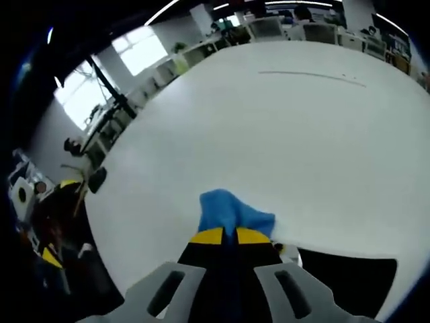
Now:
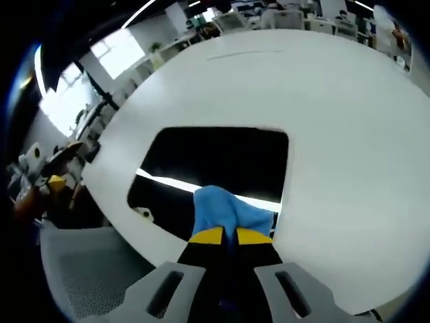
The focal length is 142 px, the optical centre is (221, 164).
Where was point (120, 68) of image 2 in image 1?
[141, 66]
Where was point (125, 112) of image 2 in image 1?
[141, 131]
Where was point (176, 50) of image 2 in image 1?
[201, 54]
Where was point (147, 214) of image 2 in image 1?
out of view
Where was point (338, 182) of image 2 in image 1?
out of view
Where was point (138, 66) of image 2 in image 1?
[159, 66]
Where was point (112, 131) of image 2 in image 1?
[122, 157]
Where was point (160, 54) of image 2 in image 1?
[184, 55]
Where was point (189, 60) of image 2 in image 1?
[231, 68]
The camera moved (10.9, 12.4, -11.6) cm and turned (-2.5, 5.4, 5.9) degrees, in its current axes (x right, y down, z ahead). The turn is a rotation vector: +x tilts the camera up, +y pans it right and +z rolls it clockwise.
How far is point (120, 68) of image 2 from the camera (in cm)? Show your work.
Same point in image 1: (141, 66)
Lens distortion: too large to triangulate
Depth by eye ≈ 241.9 cm
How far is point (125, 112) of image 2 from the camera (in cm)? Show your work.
Same point in image 1: (141, 131)
Lens distortion: too large to triangulate
Depth by eye ≈ 45.1 cm
